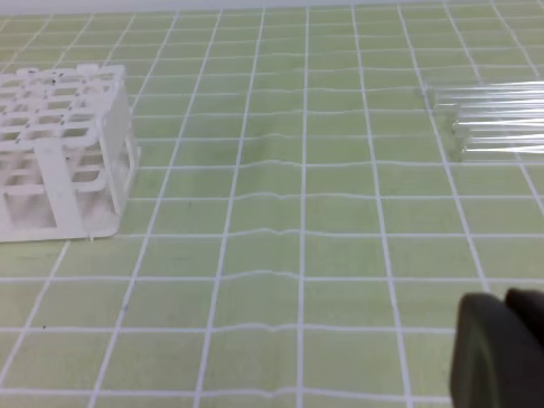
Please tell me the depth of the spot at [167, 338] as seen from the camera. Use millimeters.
I'd say 339 mm.
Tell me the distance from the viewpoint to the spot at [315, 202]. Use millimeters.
It's about 432 mm away.
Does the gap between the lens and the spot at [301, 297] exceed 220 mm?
Yes
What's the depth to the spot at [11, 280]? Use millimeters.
I'd say 380 mm.
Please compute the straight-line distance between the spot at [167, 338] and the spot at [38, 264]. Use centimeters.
That's roughly 10.3 cm.
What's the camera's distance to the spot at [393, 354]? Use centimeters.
Maybe 32.5 cm.
